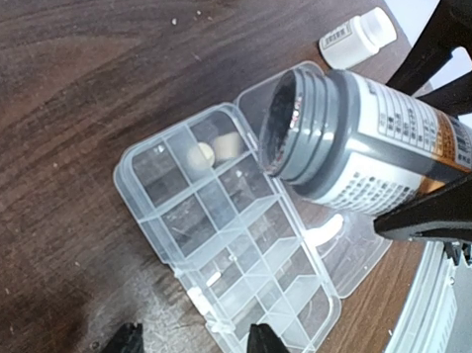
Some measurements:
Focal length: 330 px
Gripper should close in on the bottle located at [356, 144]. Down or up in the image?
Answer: up
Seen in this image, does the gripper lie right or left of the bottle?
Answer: left
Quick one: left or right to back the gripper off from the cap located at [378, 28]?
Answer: left
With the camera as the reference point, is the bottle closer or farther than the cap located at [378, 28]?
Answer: closer
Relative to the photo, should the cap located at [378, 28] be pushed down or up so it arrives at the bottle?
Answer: down
